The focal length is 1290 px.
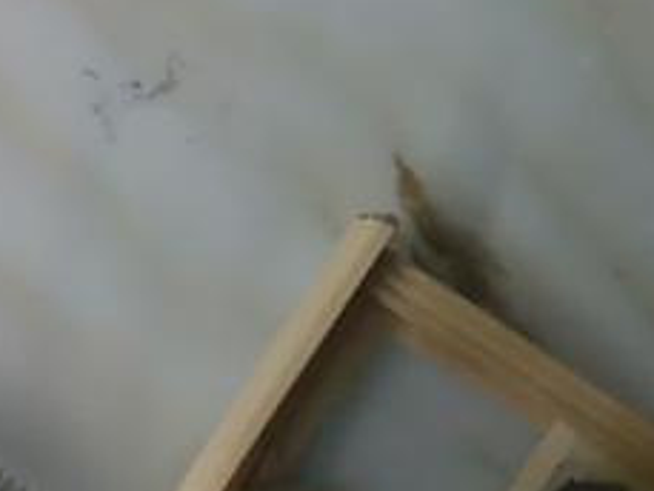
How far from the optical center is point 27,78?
0.915 ft

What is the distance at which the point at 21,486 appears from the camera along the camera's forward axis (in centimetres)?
28.3

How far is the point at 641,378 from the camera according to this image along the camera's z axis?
265 millimetres

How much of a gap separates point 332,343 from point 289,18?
0.222ft

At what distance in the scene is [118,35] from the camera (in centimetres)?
27.4

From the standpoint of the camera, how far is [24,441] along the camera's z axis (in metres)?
0.292

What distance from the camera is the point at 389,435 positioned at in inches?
10.81

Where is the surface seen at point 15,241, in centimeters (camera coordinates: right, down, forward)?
(-6.6, -0.1, 28.5)

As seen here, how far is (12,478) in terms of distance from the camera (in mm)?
293

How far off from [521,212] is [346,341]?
1.75 inches

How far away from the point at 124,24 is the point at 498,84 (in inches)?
3.13

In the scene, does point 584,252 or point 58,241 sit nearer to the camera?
point 584,252

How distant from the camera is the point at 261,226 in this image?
0.275 metres

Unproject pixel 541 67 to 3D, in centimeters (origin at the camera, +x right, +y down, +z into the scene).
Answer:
(4.4, -3.6, 25.9)

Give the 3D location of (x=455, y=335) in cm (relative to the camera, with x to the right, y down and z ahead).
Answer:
(2.6, 1.8, 25.7)

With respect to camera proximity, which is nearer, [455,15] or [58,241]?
[455,15]

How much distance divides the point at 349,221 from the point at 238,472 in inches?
2.18

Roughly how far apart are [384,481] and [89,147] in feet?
0.309

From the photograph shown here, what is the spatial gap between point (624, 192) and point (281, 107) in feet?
0.241

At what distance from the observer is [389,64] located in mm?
265
